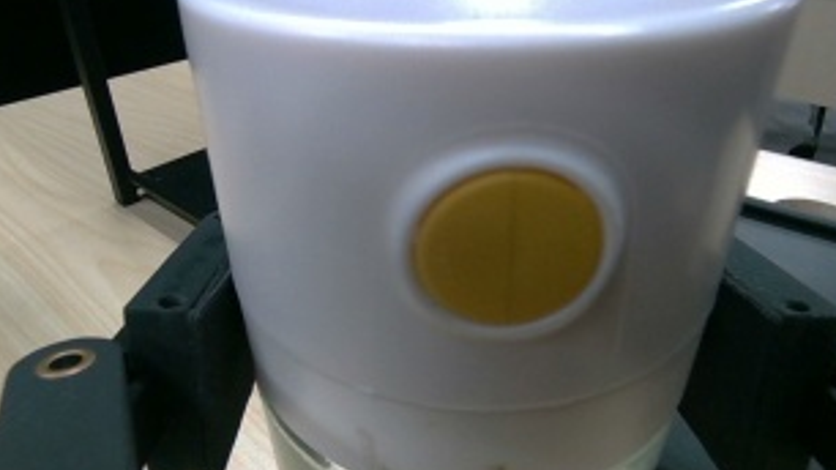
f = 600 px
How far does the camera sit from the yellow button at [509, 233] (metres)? Looks like 0.050 metres.
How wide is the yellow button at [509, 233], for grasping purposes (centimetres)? Somewhere near 1.7 centimetres.
